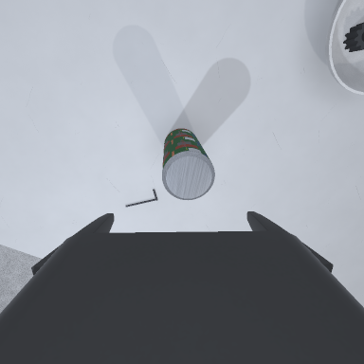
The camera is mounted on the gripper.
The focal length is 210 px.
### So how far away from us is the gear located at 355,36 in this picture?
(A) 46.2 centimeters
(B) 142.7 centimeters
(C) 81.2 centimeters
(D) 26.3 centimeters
(D)

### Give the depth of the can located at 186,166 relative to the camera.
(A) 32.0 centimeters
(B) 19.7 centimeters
(B)

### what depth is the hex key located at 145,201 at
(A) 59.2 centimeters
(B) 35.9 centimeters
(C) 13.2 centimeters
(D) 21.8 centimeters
(B)

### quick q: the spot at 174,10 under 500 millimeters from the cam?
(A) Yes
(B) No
(A)

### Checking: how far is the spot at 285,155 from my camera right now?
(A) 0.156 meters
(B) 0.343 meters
(B)

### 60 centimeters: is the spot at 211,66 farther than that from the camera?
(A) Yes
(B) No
(B)

